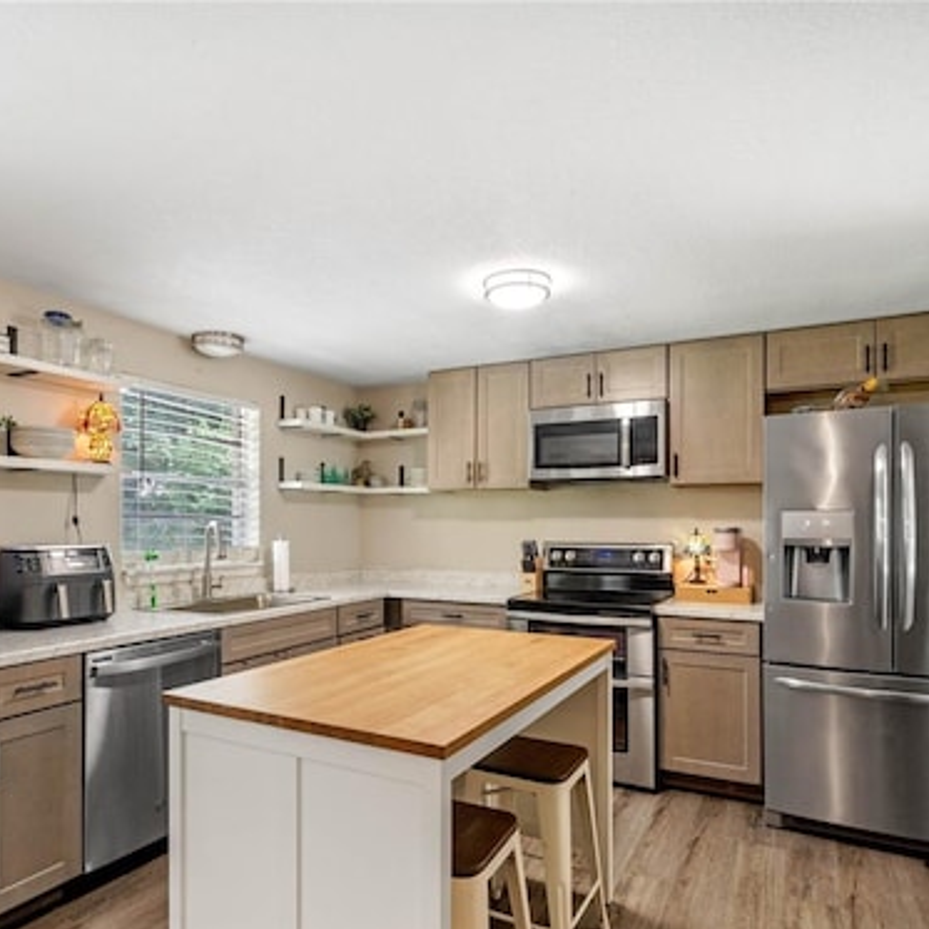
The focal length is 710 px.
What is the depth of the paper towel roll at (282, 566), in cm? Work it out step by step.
Edges: (280, 539), (281, 593)
Real size: about 32.0 cm
Size in pixels = sqrt((281 - 280)^2 + (593 - 539)^2) = 54 px
Depth = focal length * real size / size in pixels = 710 * 32.0 / 54 = 420.7 cm
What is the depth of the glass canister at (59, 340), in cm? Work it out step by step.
Edges: (61, 310), (61, 364)
Real size: about 23.1 cm
Size in pixels = 364 - 310 = 54 px
Depth = focal length * real size / size in pixels = 710 * 23.1 / 54 = 303.7 cm
